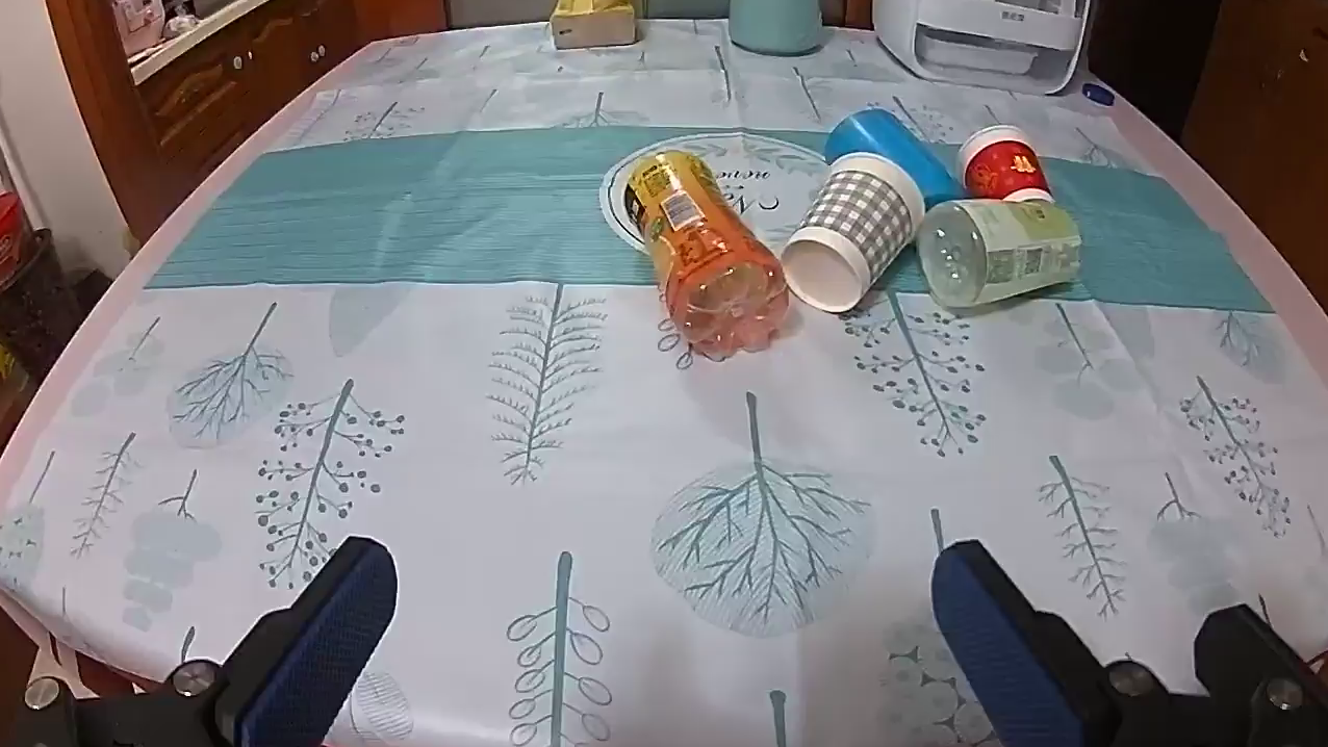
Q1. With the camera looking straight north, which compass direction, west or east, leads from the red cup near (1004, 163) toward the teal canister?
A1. West

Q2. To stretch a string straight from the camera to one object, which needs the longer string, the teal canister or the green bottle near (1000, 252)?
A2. The teal canister

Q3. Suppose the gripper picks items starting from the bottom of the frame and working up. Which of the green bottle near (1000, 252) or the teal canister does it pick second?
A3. The teal canister

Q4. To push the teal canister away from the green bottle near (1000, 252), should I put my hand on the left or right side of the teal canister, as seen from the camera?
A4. Right

